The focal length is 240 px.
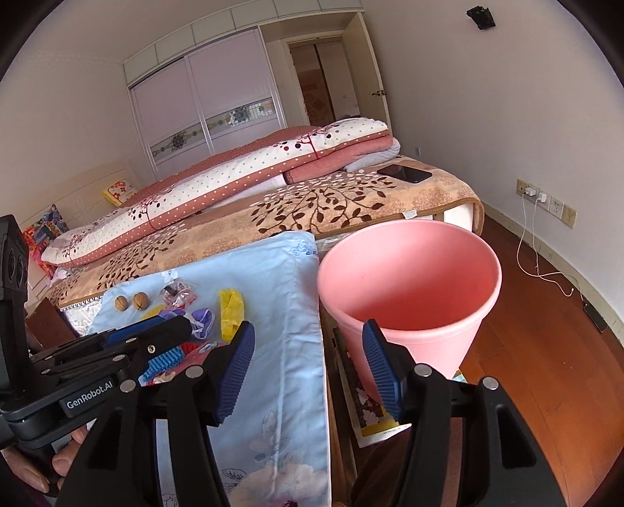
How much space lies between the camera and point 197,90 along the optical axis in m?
1.969

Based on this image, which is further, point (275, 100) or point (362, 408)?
point (275, 100)

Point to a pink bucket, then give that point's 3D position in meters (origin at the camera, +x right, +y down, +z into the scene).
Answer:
(413, 280), at (0.171, 0.025, 0.371)

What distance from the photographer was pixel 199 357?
21.7 centimetres

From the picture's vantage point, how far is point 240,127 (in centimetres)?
227.9

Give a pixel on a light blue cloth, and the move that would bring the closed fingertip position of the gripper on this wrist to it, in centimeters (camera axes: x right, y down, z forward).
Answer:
[272, 280], offset (-5.7, -1.4, 23.3)

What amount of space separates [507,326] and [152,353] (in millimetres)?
950

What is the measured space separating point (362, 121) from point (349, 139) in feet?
0.255

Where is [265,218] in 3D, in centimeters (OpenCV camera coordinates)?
(-10.4, -11.0, 55.6)

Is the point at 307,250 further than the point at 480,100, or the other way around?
the point at 480,100

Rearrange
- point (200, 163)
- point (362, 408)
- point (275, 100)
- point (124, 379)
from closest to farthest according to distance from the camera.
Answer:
point (124, 379)
point (362, 408)
point (200, 163)
point (275, 100)

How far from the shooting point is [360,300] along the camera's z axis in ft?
1.258

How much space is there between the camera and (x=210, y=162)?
1.539 meters

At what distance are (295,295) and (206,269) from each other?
0.740 ft

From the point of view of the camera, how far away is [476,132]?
1077mm

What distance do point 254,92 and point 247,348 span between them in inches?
110.29

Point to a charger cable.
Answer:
(537, 257)

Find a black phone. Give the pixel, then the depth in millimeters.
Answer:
[406, 172], 560 millimeters

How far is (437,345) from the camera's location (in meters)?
0.190

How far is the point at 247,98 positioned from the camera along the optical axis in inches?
82.71

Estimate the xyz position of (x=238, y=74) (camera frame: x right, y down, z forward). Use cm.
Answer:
(-77.5, -208.0, 193.1)

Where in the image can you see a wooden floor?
(546, 351)
